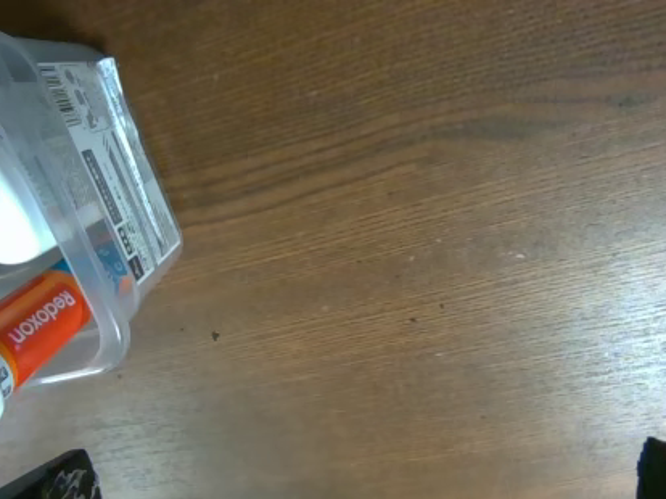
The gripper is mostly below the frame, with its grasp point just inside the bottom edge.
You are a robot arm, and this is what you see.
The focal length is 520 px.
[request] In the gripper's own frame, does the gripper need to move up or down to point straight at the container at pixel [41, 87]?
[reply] Move up.
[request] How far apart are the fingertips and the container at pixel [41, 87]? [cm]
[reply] 17.7cm in a straight line.
